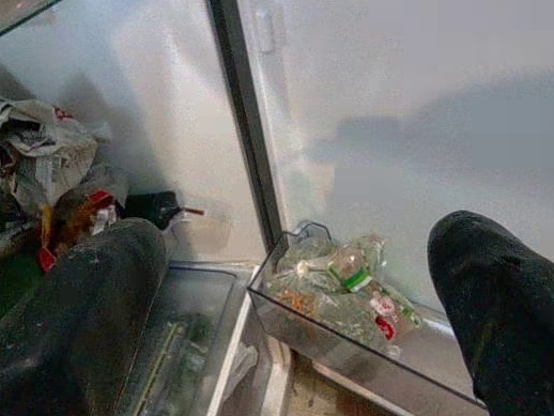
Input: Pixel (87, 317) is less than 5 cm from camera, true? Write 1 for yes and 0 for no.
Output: 0
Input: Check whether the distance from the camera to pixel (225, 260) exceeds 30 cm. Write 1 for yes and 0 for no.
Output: 1
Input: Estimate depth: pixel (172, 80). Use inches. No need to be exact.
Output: about 17 in
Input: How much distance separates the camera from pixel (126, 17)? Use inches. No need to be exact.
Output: about 16 in
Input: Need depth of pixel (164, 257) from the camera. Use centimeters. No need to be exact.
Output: about 10 cm
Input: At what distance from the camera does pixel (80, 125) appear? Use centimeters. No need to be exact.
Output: about 46 cm
